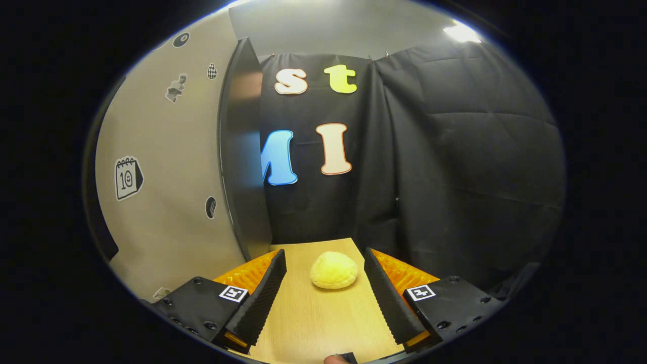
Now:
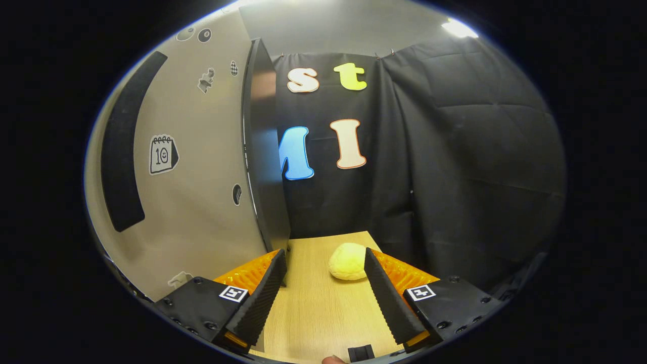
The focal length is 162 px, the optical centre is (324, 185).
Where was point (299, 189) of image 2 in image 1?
[281, 194]
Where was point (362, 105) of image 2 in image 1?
[350, 109]
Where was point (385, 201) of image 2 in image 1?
[370, 208]
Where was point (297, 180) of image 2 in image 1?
[280, 185]
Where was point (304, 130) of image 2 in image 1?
[289, 134]
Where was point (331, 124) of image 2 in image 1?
[317, 128]
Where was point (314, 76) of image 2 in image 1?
[303, 77]
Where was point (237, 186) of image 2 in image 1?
[211, 198]
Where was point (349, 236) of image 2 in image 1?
[332, 243]
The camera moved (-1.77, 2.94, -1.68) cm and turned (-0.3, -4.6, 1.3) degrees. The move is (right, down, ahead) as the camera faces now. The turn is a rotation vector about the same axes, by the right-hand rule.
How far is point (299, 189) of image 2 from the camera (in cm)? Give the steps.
Match in image 1: (281, 194)
Lens distortion: small
Without the rotation = (281, 194) rotated by (0.3, 4.6, -1.3) degrees = (295, 194)
Shift in y = 194 - 189 = 5 px, too small to triangulate
Estimated depth ≈ 80.3 cm
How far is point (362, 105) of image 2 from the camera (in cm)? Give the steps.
Match in image 1: (350, 109)
Lens distortion: too large to triangulate
Estimated depth ≈ 79.1 cm
